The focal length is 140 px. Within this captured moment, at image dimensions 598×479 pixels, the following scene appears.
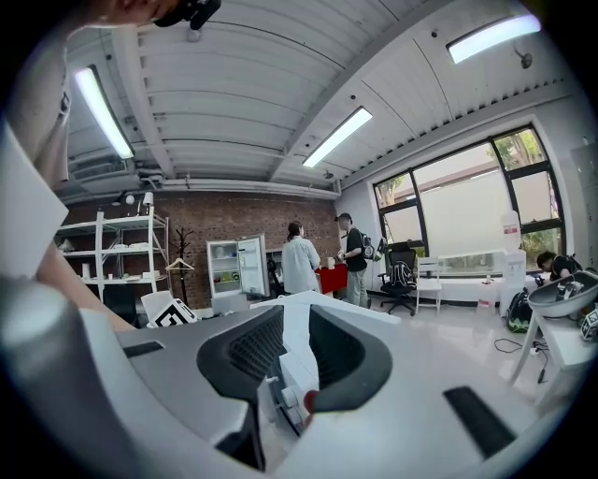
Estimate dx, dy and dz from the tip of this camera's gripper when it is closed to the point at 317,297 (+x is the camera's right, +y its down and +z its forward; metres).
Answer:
(0.086, 0.220, 0.501)

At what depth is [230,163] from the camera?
2344 millimetres

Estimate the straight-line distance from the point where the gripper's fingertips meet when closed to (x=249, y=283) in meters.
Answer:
2.056

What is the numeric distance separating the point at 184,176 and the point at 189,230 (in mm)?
1217

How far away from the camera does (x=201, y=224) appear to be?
2.388 m

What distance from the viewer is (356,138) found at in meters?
2.040

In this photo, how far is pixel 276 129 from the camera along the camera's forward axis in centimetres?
174.8

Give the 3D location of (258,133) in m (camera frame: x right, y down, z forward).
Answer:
(-0.611, -1.530, 1.767)

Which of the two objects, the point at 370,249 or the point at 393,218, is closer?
the point at 370,249

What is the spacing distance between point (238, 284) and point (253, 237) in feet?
3.209

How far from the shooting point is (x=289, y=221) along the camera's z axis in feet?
10.841

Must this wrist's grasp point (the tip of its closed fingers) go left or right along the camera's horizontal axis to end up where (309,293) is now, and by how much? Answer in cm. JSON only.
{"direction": "right", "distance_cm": 5.6}

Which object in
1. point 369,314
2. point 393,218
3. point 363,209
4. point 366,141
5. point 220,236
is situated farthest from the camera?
point 363,209

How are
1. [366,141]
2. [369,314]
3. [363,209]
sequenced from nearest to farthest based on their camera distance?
[369,314]
[366,141]
[363,209]

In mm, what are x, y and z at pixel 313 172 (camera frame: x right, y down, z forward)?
(324, -1515, 3146)

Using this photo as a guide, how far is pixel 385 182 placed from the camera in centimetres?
296.6

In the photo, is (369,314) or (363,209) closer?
(369,314)

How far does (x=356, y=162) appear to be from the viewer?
2786 millimetres

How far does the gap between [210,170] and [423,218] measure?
439.5cm

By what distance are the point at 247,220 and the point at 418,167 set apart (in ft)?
12.311

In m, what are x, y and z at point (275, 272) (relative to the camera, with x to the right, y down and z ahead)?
(-0.398, 0.580, 2.223)

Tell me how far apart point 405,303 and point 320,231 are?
8.412ft

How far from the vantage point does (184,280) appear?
6.917 feet

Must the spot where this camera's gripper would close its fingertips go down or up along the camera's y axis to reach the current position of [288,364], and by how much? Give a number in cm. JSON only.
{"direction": "down", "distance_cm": 19.3}

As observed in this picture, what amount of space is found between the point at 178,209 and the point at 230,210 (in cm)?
102.7

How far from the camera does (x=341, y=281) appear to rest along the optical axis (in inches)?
122.33
